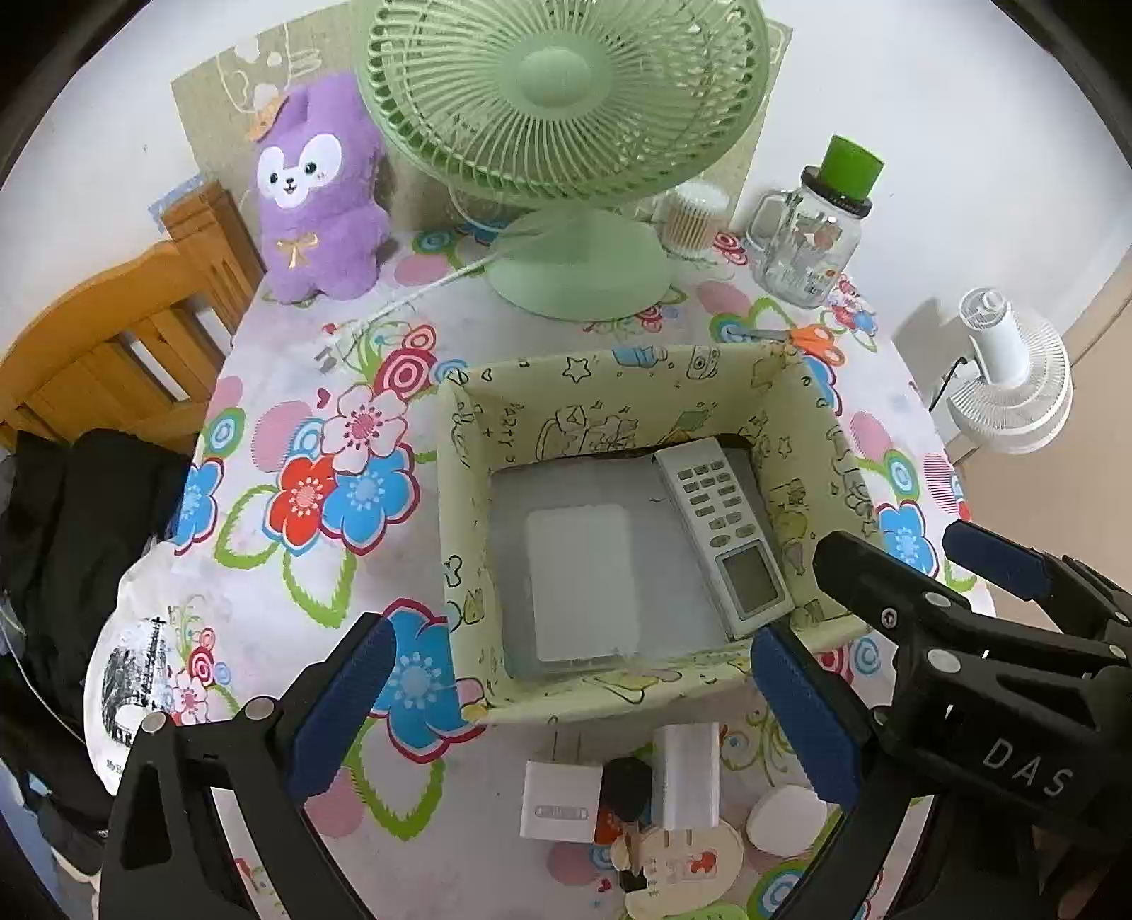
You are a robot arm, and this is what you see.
Listing the purple plush and the white round disc by position from left to right, someone accidentally reversed the order. Which ended up last, the purple plush or the white round disc?
The purple plush
If a bug swapped left and right in a detector, which object would it wrongly call the left one, the purple plush or the flat white rectangular block seen at (x=584, y=581)?
The flat white rectangular block
Which direction, left or right in the image, do you nudge the white round disc to move it nearer the flat white rectangular block seen at (x=584, y=581)?
Left
If a horizontal line sweeps up the photo from its bottom edge, which would it touch first, the purple plush or the white remote control?
The white remote control
